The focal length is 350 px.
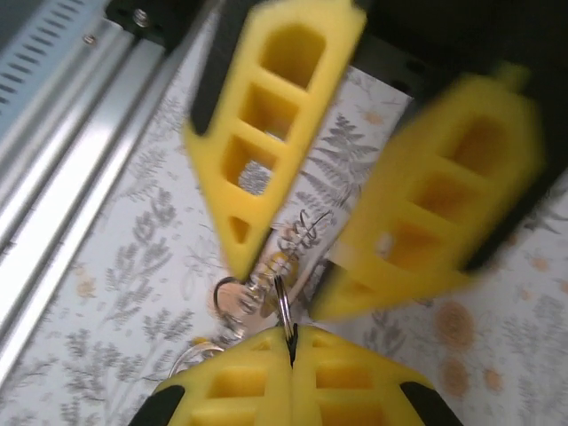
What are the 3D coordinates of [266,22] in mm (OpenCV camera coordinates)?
(-4, -35, 63)

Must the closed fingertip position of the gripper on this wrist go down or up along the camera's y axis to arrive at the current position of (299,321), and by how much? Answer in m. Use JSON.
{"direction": "down", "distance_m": 0.049}

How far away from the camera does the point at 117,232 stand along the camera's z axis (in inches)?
10.32

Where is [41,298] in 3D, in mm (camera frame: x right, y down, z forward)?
(-169, 59, 236)

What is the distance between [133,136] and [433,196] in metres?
0.277

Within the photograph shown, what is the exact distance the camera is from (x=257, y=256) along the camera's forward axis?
0.081 metres

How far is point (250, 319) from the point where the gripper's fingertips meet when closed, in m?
0.180

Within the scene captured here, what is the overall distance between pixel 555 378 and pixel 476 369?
3.25 inches

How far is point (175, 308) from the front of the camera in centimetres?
25.5

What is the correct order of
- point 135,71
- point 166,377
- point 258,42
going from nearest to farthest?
point 258,42, point 166,377, point 135,71

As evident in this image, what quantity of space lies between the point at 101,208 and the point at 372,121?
26.4 cm

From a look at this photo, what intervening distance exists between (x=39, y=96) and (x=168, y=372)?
244mm

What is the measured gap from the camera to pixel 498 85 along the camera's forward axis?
0.061 meters

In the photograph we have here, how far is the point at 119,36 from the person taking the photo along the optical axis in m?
0.318

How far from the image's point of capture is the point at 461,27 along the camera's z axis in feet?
0.250

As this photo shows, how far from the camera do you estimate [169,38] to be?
321 millimetres

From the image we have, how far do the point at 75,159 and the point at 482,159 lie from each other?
29.3 cm

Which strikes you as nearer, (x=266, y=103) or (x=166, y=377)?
(x=266, y=103)

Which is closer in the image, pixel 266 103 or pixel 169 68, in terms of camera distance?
pixel 266 103

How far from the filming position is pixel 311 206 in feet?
1.012

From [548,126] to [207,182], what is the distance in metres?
0.066

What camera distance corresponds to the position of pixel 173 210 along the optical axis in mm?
278

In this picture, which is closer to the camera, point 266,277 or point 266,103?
point 266,103

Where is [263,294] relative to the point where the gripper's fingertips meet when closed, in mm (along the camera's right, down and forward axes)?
(-20, 28, 178)

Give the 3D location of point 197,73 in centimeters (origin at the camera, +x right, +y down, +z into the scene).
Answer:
(-8.4, -13.1, 32.5)

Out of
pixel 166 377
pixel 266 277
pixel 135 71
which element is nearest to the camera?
pixel 166 377

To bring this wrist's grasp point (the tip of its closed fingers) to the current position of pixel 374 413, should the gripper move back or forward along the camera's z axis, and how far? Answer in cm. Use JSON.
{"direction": "back", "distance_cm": 3.5}
